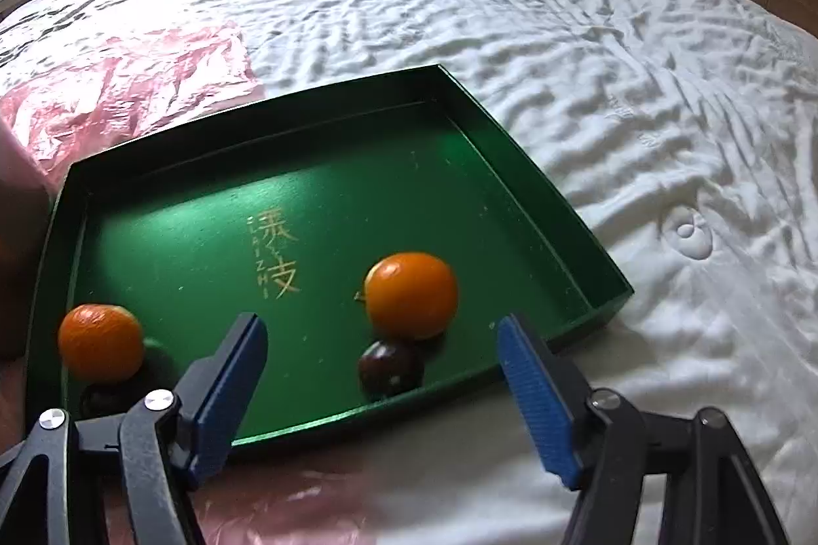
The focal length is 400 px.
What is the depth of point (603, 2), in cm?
49.3
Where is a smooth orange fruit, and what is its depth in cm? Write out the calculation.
Location: (410, 292)
Edges: (364, 296), (457, 296)
Apparent size = 457 - 364 = 93 px
True size: about 4.0 cm
Distance from the camera = focal length * true size / apparent size = 400 * 4.0 / 93 = 17.2 cm
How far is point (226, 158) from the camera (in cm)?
27.6
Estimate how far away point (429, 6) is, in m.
0.45
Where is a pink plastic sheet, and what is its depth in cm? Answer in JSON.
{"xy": [289, 540], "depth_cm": 10.9}
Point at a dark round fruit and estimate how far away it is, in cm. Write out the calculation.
Location: (388, 369)
Edges: (357, 368), (424, 368)
Apparent size = 424 - 357 = 67 px
True size: about 2.8 cm
Distance from the camera = focal length * true size / apparent size = 400 * 2.8 / 67 = 16.7 cm
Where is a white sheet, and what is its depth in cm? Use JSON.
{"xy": [705, 135], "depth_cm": 26.8}
